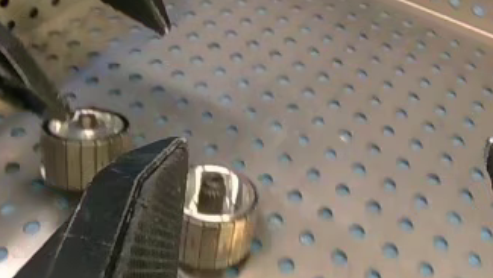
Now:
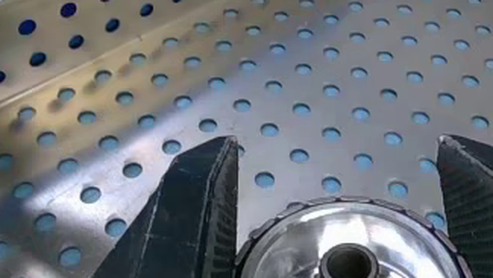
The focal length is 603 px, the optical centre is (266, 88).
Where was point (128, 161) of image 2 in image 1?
hidden
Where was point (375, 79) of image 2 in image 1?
[205, 40]
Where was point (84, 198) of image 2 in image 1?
[13, 141]
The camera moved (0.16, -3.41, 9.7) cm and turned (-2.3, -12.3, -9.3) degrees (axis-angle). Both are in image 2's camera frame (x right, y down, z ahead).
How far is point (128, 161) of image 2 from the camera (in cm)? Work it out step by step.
Match in image 1: hidden, so can't triangulate
Estimated depth ~ 19.2 cm
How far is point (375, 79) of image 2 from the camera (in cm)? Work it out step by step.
Match in image 1: (205, 40)
Lens distortion: small
Corrected for the turn = (205, 40) rotated by (2.3, 12.3, 9.3) degrees = (345, 17)
Parallax in y = 17 - 79 = -62 px
Pixels from centre = 17 - 88 = -71 px
Depth = (focal length * move down - pixels from centre * move ahead) / parallax = (603 * (-3.41) - (-71) * 9.7) / (-62) = (-2056.23 - (-688.7)) / (-62) = -1367.53 / (-62) = 22.1 cm
